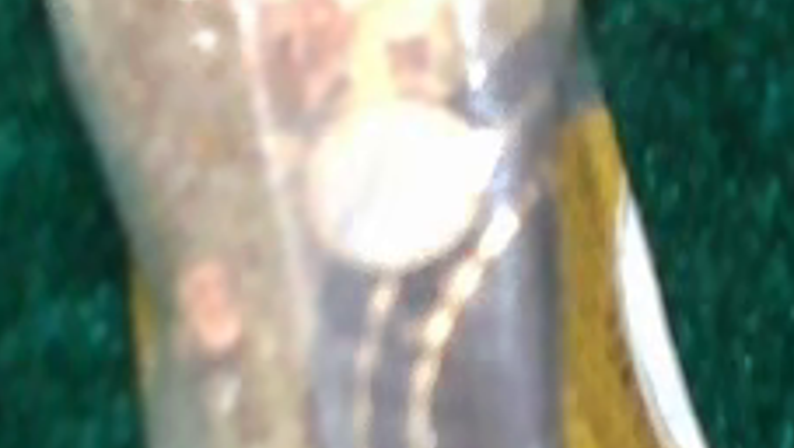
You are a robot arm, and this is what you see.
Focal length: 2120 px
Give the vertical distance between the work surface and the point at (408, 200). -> 34mm.
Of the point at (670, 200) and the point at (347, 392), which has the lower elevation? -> The point at (670, 200).
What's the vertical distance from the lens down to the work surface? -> 171mm.
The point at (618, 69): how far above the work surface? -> 0mm.
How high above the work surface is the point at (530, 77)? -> 31mm.
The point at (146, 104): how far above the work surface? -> 27mm.
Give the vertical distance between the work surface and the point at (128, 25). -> 27mm.
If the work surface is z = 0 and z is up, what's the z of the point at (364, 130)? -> 34mm.
